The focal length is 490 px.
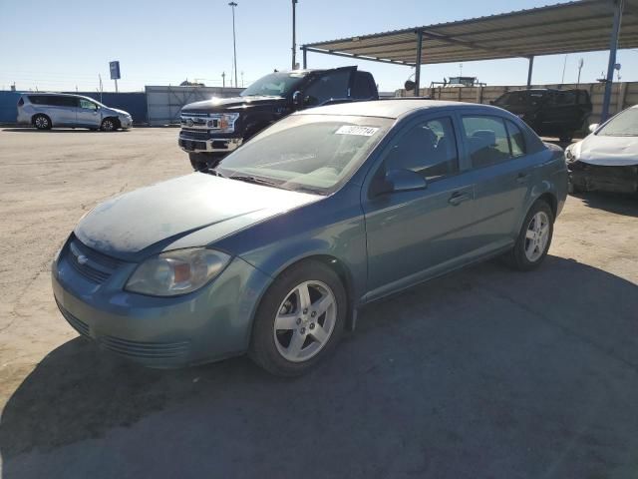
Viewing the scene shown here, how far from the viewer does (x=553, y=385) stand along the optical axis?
291 centimetres

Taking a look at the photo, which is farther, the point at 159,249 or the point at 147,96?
the point at 147,96

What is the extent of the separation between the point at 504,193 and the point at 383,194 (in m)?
1.54

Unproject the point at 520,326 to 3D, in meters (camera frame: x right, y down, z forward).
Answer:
(1.49, 0.65, 3.65)

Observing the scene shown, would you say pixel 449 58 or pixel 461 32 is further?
pixel 449 58

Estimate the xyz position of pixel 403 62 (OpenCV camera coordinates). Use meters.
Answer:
(4.08, -8.56, 23.89)

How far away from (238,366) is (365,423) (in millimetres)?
922

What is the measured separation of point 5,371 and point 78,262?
829 mm

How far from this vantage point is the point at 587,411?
2672 mm

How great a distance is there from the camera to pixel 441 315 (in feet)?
12.5

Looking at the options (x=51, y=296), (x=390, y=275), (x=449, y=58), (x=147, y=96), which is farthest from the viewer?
(x=147, y=96)

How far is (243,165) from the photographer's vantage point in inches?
152

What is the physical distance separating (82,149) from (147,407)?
14.3 meters

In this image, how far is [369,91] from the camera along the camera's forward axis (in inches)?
396

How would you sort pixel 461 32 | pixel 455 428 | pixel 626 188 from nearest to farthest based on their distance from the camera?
pixel 455 428
pixel 626 188
pixel 461 32

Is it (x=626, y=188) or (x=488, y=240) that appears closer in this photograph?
(x=488, y=240)

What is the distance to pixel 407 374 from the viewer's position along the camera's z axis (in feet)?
9.86

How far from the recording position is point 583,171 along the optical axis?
7.70 m

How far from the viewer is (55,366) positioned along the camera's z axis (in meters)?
3.04

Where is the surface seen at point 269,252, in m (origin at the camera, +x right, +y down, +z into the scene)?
(-0.27, 0.07, 2.68)

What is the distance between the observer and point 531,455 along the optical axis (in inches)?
92.2

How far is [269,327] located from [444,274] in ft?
5.52

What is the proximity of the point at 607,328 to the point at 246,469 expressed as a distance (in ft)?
9.37
